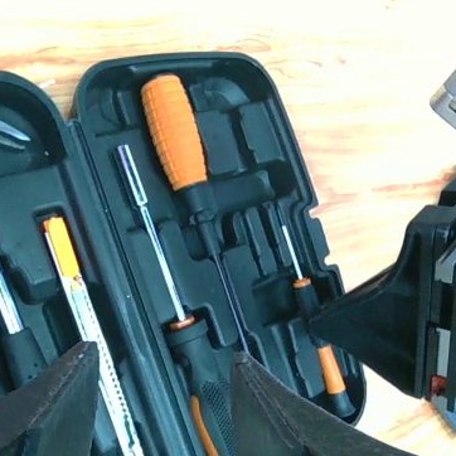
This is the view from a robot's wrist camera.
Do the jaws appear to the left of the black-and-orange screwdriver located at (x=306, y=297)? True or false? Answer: True.
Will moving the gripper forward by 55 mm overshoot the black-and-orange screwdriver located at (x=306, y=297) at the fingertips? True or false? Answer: False.
